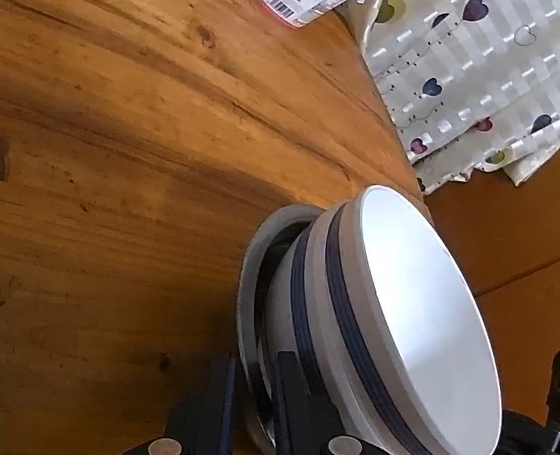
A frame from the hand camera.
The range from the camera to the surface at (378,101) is 53.8 cm.
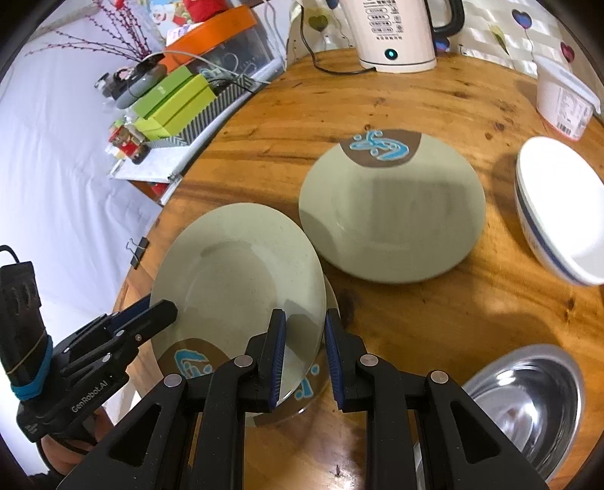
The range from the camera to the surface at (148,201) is 94.2 cm.
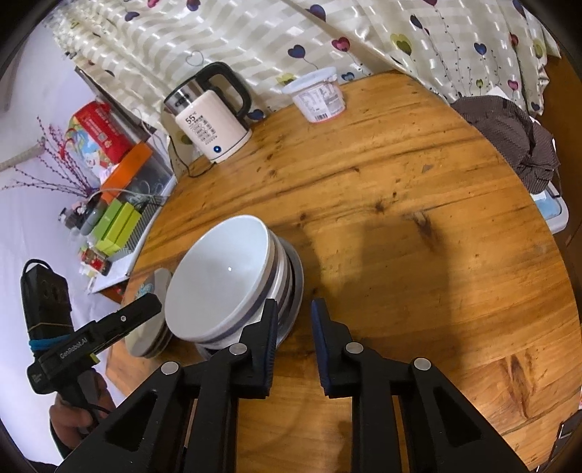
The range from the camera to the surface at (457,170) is 18.2 cm.
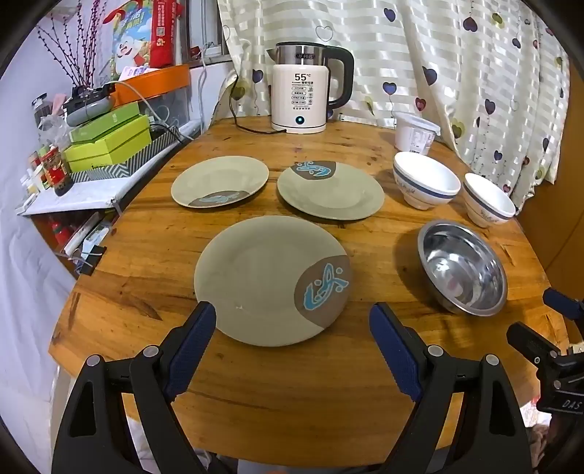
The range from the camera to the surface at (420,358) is 6.3 cm.
